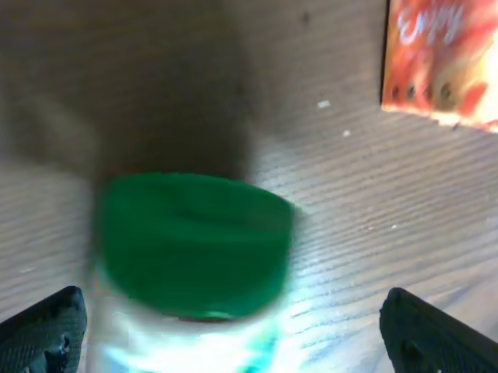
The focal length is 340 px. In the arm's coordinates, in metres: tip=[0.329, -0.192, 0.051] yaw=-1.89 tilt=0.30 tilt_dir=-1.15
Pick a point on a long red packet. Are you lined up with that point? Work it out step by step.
Long red packet: pixel (471, 77)
Spot straight below the gripper: (214, 271)
Gap right in the image: about 0.081 m
Gap up in the image: about 0.065 m
Image right, in the arm's axes = (cos(yaw), sin(yaw)) = (cos(-1.89), sin(-1.89)) = (-0.314, -0.949)
Image up, in the arm's axes = (-sin(yaw), cos(yaw)) = (0.949, -0.314)
Move = gap right * image right + gap up * image up = 0.081 * (-0.314, -0.949) + 0.065 * (0.949, -0.314) = (0.036, -0.097) m
Target = tip + move = (0.329, -0.192) + (0.036, -0.097) = (0.365, -0.289) m
Distance to move = sqrt(0.036^2 + (-0.097)^2) = 0.103 m
Lined up (within 0.02 m)? 0.103 >= 0.02, so no
